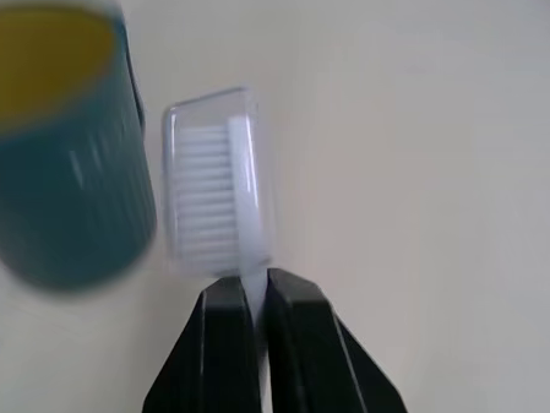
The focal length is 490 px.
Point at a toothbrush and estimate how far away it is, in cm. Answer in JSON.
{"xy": [216, 189], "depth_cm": 10.1}
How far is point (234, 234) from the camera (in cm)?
9.9
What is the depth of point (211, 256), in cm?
9.9
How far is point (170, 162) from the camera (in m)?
0.10
